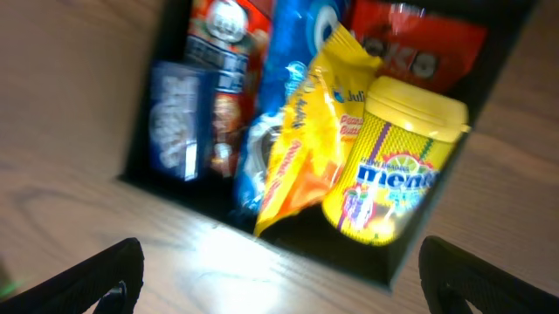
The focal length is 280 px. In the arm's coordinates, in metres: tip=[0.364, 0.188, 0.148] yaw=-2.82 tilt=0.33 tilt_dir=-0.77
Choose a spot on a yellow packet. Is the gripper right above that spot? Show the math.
Yellow packet: pixel (305, 149)
Where the gripper would land: (296, 198)
Offset right in the picture ≈ 0.004 m
Offset up in the picture ≈ 0.029 m
Picture right, in the arm's axes = (cos(yaw), sin(yaw)) = (cos(-2.82), sin(-2.82)) = (-0.949, -0.316)
Picture up, in the arm's axes = (-sin(yaw), cos(yaw)) = (0.316, -0.949)
Move = offset right · picture right + offset up · picture up = 0.004 · (-0.949, -0.316) + 0.029 · (0.316, -0.949) = (0.005, -0.029) m
Target = tip + move = (0.364, 0.188) + (0.005, -0.029) = (0.369, 0.159) m
Distance to move = √(0.005² + (-0.029)²) = 0.029 m
Lined up (within 0.02 m)? 0.029 ≥ 0.02, so no
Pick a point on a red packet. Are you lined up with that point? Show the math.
Red packet: pixel (410, 44)
Where the gripper would land: (296, 198)
Offset right in the picture ≈ 0.067 m
Offset up in the picture ≈ 0.095 m
Picture right, in the arm's axes = (cos(yaw), sin(yaw)) = (cos(-2.82), sin(-2.82)) = (-0.949, -0.316)
Picture up, in the arm's axes = (-sin(yaw), cos(yaw)) = (0.316, -0.949)
Move = offset right · picture right + offset up · picture up = 0.067 · (-0.949, -0.316) + 0.095 · (0.316, -0.949) = (-0.034, -0.111) m
Target = tip + move = (0.364, 0.188) + (-0.034, -0.111) = (0.330, 0.077) m
Distance to move = √((-0.034)² + (-0.111)²) = 0.116 m
Lined up (within 0.02 m)? 0.116 ≥ 0.02, so no
